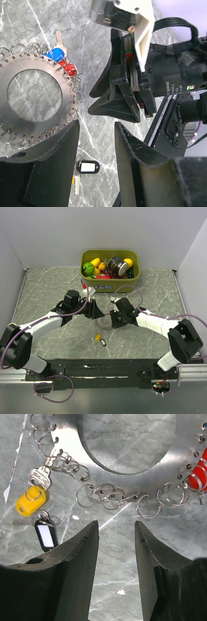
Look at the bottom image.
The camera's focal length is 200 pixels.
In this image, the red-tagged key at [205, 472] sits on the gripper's right.
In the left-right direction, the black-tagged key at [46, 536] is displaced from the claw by eight centimetres left.
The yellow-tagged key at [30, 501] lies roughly twelve centimetres from the fingertips.
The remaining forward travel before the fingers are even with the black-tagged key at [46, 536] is three centimetres.
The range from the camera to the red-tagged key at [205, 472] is sixteen centimetres.
